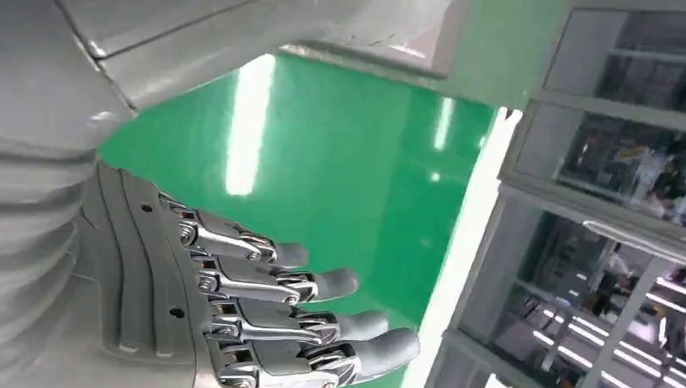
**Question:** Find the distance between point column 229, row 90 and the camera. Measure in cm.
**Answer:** around 32.8 centimeters

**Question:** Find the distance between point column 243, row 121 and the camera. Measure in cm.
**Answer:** around 34.7 centimeters

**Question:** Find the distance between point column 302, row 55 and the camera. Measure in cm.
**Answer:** around 35.6 centimeters

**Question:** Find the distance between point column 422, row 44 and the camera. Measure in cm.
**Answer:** around 40.5 centimeters

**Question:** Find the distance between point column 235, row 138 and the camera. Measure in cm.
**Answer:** around 34.9 centimeters

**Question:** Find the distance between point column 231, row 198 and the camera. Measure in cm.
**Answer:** around 37.2 centimeters

